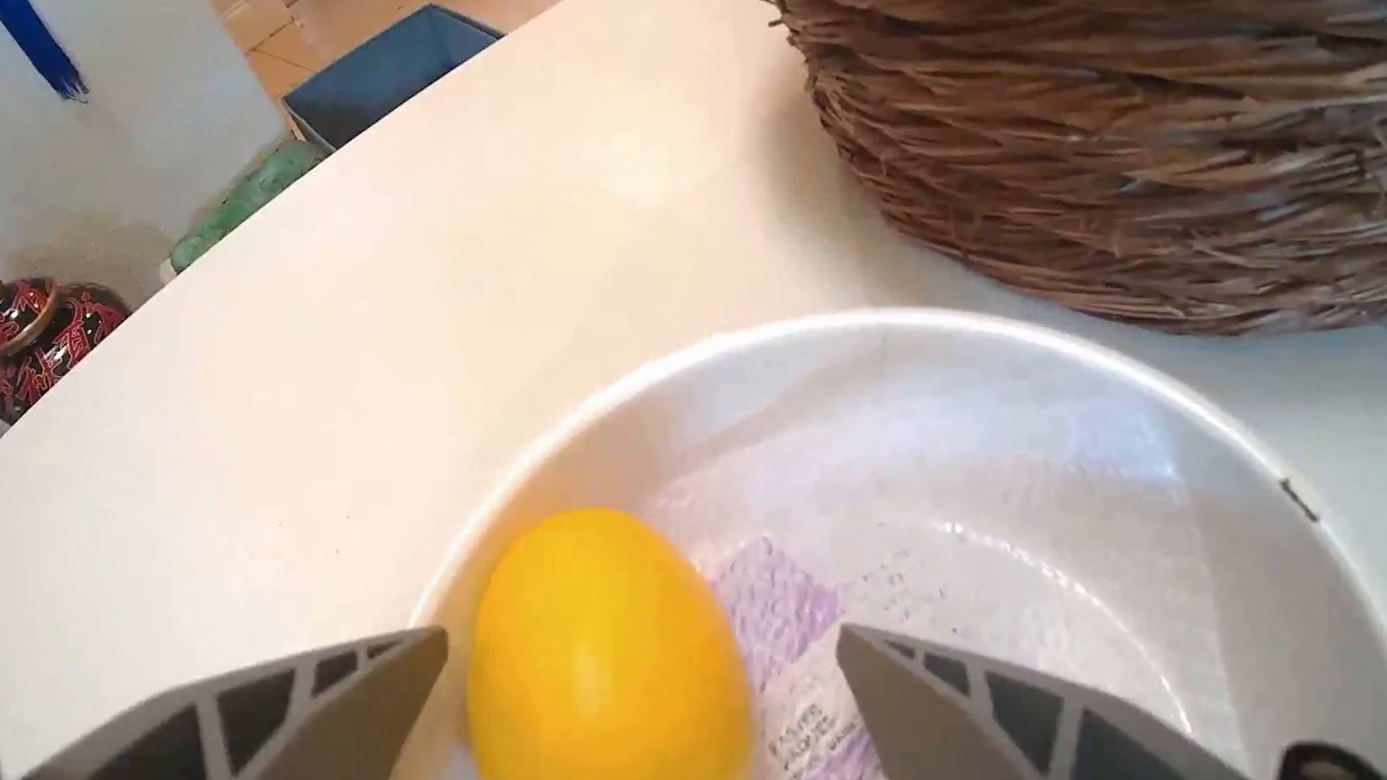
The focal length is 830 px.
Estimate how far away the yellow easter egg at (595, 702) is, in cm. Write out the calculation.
True size ≈ 4.0 cm
Edges: (467, 738), (743, 661)
Size in the image = √((743 − 467)² + (738 − 661)²) = 287 px
Distance from the camera = focal length × true size / size in the image = 830 × 4.0 / 287 = 11.6 cm
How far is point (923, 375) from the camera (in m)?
0.134
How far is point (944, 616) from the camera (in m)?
0.141
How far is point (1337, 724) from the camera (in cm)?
9.7
